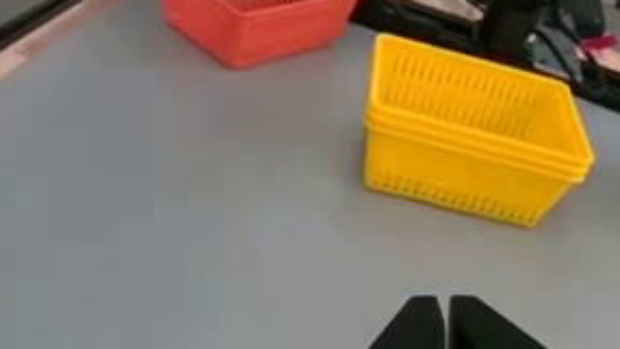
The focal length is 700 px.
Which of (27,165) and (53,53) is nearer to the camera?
(27,165)

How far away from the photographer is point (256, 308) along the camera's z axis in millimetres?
379

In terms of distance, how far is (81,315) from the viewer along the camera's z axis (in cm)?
35.5

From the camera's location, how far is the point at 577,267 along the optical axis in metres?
0.463

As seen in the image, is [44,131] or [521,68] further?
[521,68]

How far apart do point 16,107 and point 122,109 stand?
6.5 cm

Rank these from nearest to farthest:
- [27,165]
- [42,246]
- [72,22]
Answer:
1. [42,246]
2. [27,165]
3. [72,22]

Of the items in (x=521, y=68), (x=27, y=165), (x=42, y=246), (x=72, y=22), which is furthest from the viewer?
(x=521, y=68)

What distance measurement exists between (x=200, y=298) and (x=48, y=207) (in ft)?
0.343

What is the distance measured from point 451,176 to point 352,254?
8.9 centimetres

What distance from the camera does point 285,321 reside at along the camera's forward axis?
37.6cm

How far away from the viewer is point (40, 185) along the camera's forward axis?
0.426 m

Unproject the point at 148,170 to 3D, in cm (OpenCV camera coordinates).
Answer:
(-9.9, -0.2, 45.7)

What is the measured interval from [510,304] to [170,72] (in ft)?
1.014

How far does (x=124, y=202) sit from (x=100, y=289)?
0.230 ft

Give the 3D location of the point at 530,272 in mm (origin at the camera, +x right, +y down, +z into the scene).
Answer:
(145, 64, 450)

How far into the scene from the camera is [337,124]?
0.548m

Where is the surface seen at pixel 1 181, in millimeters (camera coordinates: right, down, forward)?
(-173, 4, 423)

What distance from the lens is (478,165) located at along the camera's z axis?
1.476ft

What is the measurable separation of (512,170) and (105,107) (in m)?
0.278

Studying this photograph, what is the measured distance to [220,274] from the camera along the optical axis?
0.396m

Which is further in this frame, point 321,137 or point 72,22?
point 72,22

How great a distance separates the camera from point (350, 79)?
0.611 m
